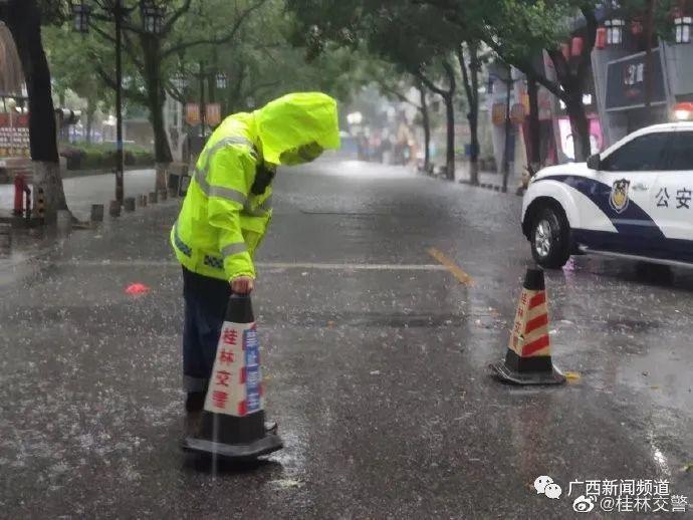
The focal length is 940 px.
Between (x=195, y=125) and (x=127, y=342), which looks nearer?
(x=127, y=342)

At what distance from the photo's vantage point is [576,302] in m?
9.66

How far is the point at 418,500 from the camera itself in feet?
13.8

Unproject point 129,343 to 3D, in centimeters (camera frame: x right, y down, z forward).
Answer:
(-172, 66, 745)

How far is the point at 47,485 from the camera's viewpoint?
14.3 ft

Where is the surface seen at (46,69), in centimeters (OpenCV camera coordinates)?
(-550, -349, 1723)

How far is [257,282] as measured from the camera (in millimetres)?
10789

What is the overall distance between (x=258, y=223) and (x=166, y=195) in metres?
22.9

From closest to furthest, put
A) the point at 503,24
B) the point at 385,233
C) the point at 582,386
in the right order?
the point at 582,386 → the point at 385,233 → the point at 503,24

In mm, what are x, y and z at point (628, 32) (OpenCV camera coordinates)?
(10759, -8688, 35875)

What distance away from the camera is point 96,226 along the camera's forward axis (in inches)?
689

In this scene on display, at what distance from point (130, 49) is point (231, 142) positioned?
94.3ft

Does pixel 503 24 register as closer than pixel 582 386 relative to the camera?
No

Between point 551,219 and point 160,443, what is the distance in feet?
26.8

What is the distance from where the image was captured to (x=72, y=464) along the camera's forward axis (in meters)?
4.64

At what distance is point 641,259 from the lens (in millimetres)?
11102

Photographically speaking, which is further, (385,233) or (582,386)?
(385,233)

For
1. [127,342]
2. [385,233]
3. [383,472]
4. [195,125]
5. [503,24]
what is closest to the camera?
[383,472]

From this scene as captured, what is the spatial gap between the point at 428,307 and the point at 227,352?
4.87 m

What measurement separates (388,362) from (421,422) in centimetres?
152

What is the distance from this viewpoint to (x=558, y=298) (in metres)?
9.89

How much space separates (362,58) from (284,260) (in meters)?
45.4

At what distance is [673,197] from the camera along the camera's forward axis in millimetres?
10523
